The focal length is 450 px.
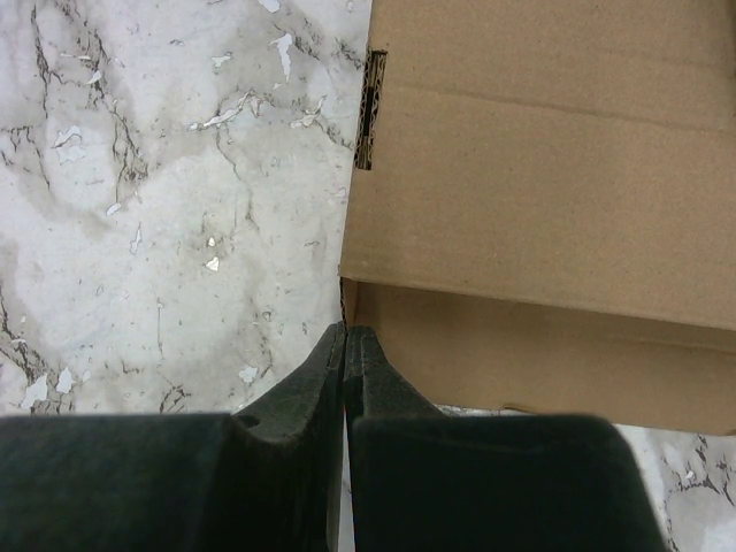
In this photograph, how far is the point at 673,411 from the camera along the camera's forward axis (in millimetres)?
163

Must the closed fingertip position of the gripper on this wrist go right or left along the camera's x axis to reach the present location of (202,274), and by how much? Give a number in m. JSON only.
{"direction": "left", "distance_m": 0.057}

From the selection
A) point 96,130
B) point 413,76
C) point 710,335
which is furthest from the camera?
point 96,130

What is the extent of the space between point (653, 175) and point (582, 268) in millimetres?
32

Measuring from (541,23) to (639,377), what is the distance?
0.12m

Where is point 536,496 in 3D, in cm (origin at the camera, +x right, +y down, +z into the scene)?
(1.1, 1.5, 3.0)

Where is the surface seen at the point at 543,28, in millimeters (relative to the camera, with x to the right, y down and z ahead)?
(45, -66, 118)

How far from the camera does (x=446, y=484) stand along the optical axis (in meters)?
0.03

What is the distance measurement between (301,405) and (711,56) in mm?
136

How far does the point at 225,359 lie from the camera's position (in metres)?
0.17

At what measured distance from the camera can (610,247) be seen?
0.12 meters

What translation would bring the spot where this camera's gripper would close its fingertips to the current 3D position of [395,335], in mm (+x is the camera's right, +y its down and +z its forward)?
(16, 2, 15)

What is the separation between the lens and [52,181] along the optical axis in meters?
0.17

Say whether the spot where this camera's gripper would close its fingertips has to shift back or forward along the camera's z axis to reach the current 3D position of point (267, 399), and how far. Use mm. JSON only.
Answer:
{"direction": "back", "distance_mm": 62}

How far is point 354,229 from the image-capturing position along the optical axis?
12.1cm

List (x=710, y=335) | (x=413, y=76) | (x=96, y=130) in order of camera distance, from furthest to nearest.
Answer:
(x=96, y=130)
(x=710, y=335)
(x=413, y=76)

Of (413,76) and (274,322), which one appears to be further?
(274,322)

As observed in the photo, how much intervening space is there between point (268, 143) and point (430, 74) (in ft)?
0.28

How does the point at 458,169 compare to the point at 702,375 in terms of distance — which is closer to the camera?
the point at 458,169

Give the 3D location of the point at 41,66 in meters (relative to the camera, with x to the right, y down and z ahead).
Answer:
(-0.132, -0.085, 0.180)

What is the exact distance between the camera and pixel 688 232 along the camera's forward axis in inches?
4.83

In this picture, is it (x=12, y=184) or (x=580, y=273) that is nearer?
(x=580, y=273)

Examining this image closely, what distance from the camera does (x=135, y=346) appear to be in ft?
0.55

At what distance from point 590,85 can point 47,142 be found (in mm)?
194

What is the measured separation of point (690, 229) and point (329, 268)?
0.12 metres

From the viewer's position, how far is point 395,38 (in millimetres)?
116

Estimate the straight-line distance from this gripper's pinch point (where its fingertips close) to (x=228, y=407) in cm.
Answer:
5.8
